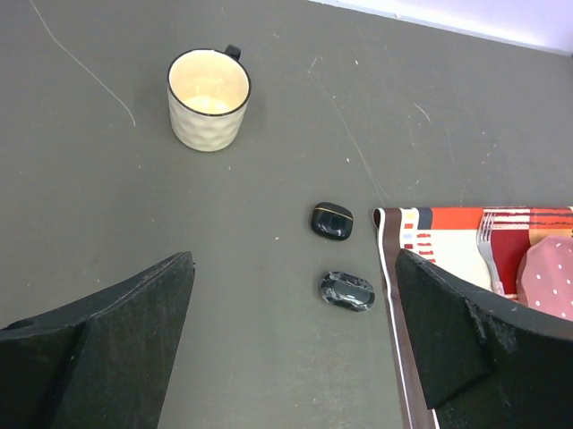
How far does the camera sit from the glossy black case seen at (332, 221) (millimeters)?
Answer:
approx. 433 mm
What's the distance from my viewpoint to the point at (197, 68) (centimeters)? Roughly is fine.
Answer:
approx. 39 cm
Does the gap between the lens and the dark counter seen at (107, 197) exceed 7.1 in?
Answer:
yep
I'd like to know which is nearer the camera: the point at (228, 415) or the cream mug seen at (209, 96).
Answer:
the point at (228, 415)
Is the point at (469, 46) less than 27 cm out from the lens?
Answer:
nope
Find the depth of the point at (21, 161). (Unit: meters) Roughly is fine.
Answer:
approx. 0.38 m
